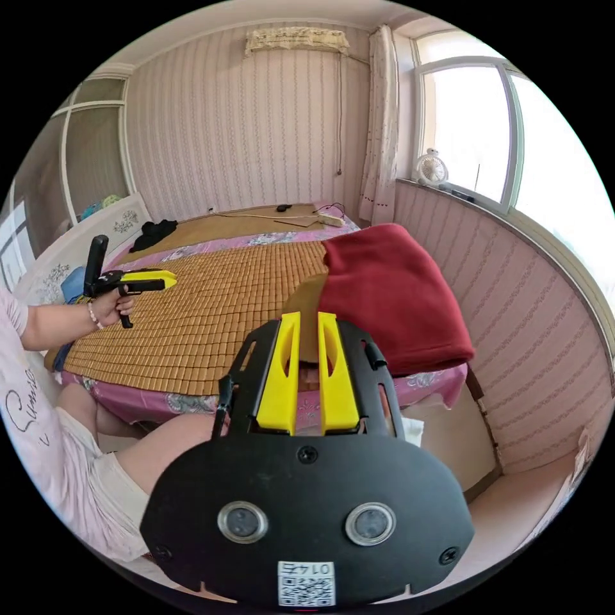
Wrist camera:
What's the distance between the spot at pixel (209, 364) and the spot at pixel (191, 177)? Give it in m.
Answer:
Around 2.19 metres
Distance from the spot at pixel (300, 195) to the spot at pixel (178, 289)? Give it in m.
Answer:
Around 1.76 metres
What's the camera depth reading for the spot at pixel (178, 289)? Give it in m.
Answer:
Around 0.73 metres
Which is closest to the camera between the spot at pixel (412, 229) and the spot at pixel (154, 379)?
Answer:
The spot at pixel (154, 379)
the depth at the spot at pixel (209, 364)? Give it in m.
Answer:
Around 0.47 metres
What's the z-distance of the spot at pixel (300, 195) from the camera? Give it in m.
Answer:
Around 1.84 metres
Estimate the distance between the camera and the spot at pixel (191, 177). Give it in m.
Answer:
Around 1.42 metres
Please tell me the depth of the spot at pixel (273, 209) as seen from the camera. Give it in m.
Answer:
Around 1.64 metres
